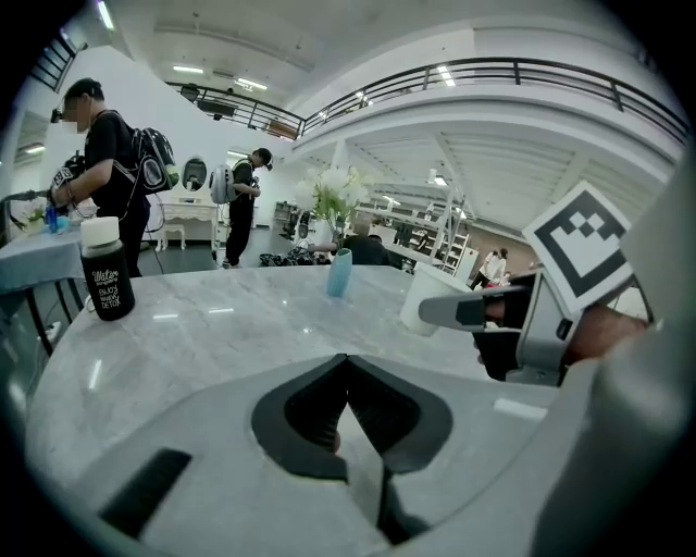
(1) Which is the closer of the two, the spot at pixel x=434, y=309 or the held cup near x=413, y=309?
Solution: the spot at pixel x=434, y=309
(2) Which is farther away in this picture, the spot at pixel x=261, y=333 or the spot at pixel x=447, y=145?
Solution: the spot at pixel x=447, y=145
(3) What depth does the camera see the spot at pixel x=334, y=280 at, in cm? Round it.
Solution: 41cm
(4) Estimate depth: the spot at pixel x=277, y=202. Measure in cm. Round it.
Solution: 454cm
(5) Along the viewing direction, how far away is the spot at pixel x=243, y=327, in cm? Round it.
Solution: 24cm
